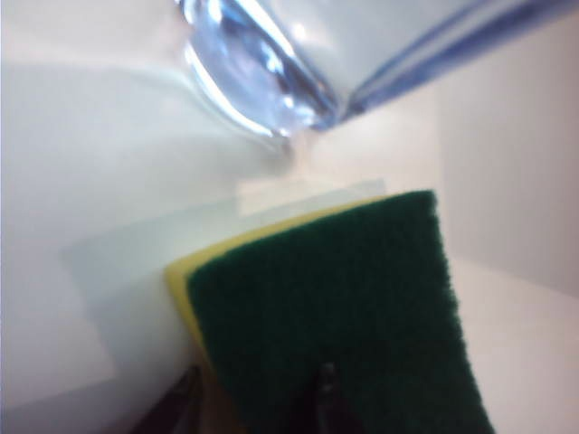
**Question:** i need the depth for the sponge
No need to be exact. Don't use digits.
**Answer:** nine centimetres

**Question:** Looking at the gripper, is the sponge off to its left or its right?
**Answer:** right

